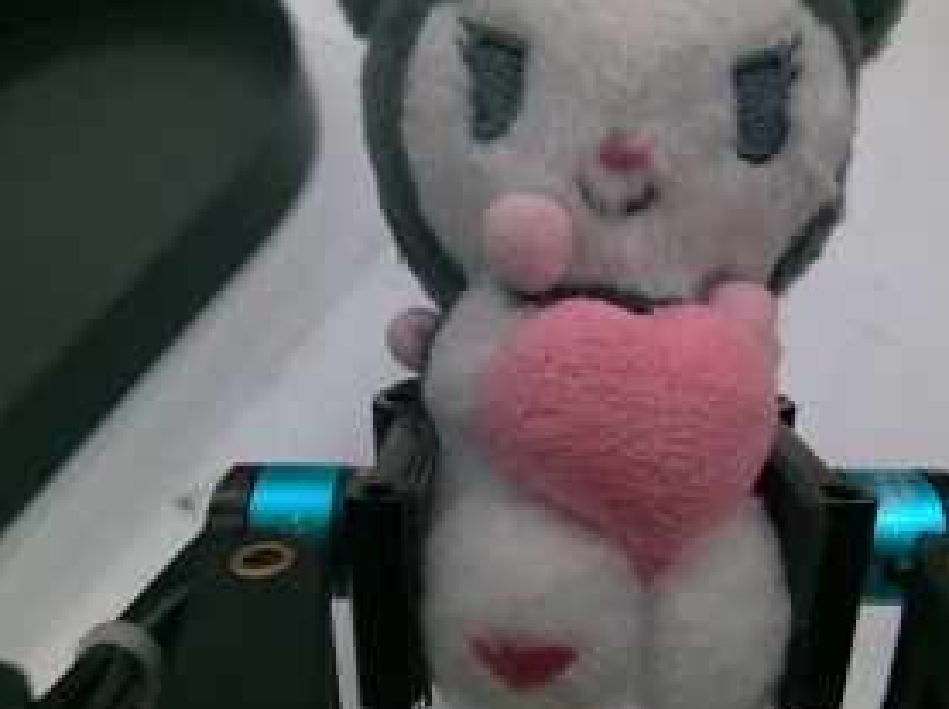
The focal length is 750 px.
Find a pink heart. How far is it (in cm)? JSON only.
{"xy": [632, 423], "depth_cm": 5.6}
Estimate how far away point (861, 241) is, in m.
0.23
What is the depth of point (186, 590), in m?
0.07
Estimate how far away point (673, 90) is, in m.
0.06
